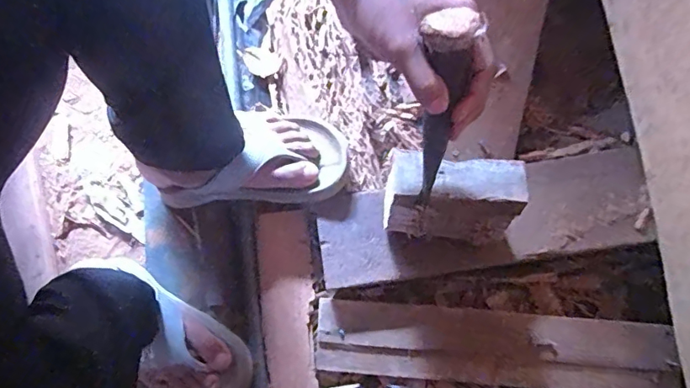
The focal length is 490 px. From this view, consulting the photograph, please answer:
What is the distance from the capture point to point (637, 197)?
2.093 feet

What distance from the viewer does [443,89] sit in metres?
0.390

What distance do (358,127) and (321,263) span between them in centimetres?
19.1

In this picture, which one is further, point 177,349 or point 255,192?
point 255,192

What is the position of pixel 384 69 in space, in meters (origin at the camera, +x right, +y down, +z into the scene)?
(0.052, -0.179, 0.741)

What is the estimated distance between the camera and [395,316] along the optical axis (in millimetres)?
645

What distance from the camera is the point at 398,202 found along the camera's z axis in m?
0.518

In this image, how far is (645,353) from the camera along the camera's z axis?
0.627 m

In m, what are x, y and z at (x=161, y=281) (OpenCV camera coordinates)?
(-0.262, 0.124, 0.662)

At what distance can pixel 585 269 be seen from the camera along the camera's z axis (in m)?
0.656

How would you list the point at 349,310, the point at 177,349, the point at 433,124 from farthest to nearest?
1. the point at 349,310
2. the point at 177,349
3. the point at 433,124

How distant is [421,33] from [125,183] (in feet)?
1.736

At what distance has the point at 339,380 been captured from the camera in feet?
2.048

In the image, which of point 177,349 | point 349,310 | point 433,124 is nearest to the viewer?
point 433,124

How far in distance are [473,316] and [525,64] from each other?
0.349 m

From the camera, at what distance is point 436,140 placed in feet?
1.459

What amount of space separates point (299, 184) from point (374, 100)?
191 millimetres

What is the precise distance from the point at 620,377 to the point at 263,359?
43.8cm

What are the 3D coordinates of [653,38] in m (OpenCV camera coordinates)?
(0.347, -0.175, 0.625)

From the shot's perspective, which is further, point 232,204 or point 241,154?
point 232,204

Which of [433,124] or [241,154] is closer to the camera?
[433,124]

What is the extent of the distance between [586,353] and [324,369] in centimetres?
32.0

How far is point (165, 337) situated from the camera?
57.5 cm
